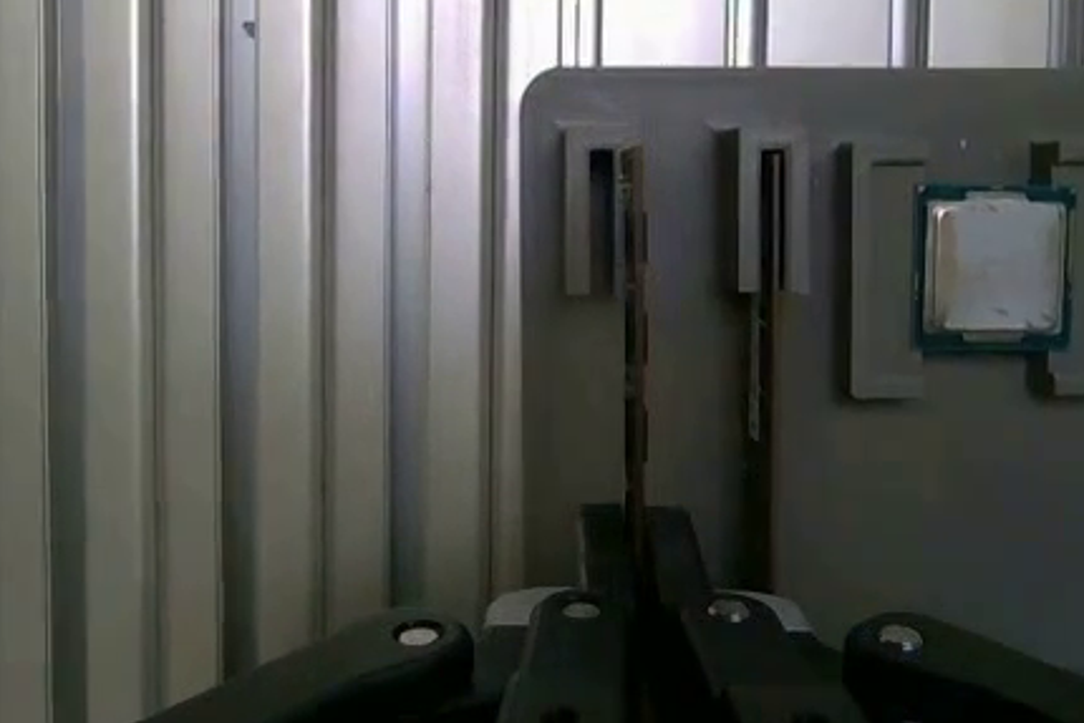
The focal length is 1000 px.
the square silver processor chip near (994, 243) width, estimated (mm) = 32
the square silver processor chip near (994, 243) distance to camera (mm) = 218
